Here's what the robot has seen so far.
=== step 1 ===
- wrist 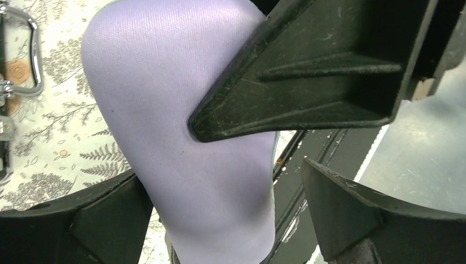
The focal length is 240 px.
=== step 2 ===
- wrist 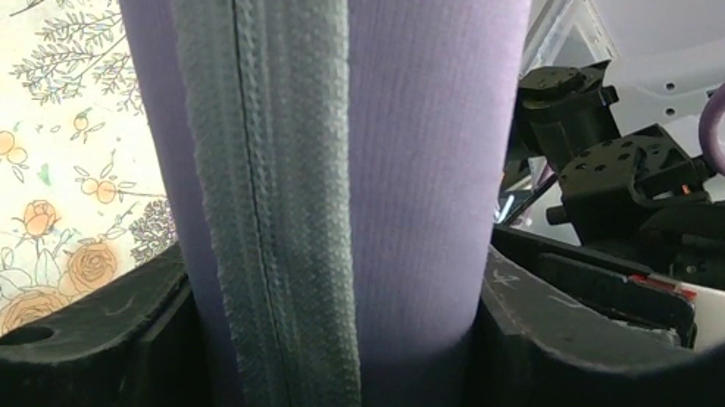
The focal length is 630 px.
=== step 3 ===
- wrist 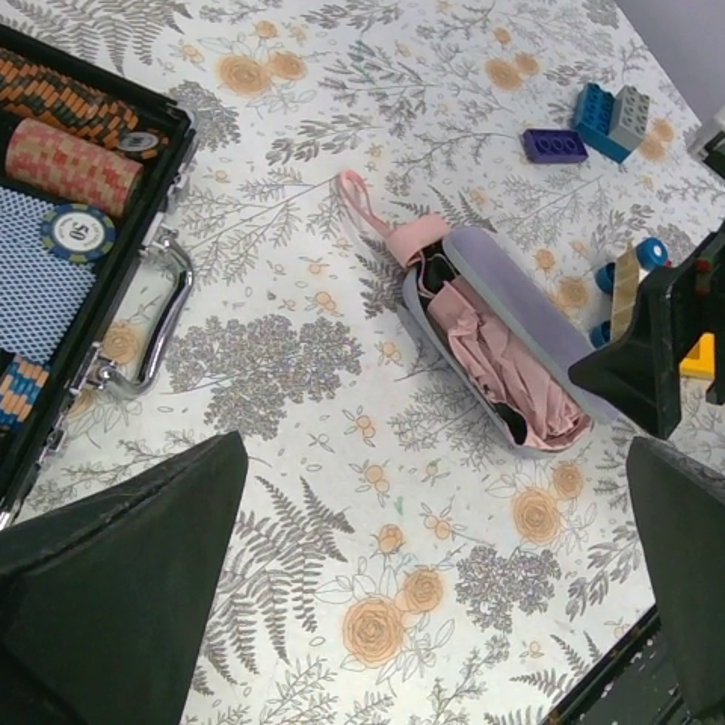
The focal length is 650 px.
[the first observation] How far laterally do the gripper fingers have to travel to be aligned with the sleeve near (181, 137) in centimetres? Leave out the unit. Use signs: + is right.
-1.9
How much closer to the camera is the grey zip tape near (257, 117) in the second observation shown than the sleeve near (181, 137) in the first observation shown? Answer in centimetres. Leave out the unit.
2.6
